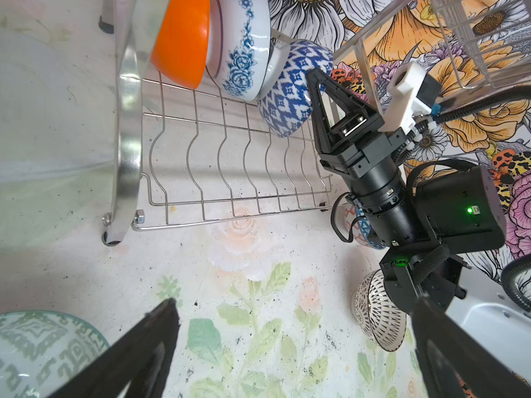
> What's the spacing between the jaw tips and the grey-green patterned bowl at (27, 349)? (in cm) No need to be exact.
Around 21 centimeters
> Is the target, the dish rack at (254, 182), left or right of where the fingers are?
Left
> Does the TCP fall short of the dish rack at (254, 182) after 10 centimeters along its heading? Yes or no?
Yes
> Robot, how far forward along the approach axis is the blue-white bowl at (285, 107) from your fingertips? (in cm) No need to be exact.
Around 20 centimeters
> For alignment with the blue-white bowl at (285, 107), how should the TCP move across and up or down in its own frame? (in cm) No need to be exact.
1 centimeter to the left, then 3 centimeters up
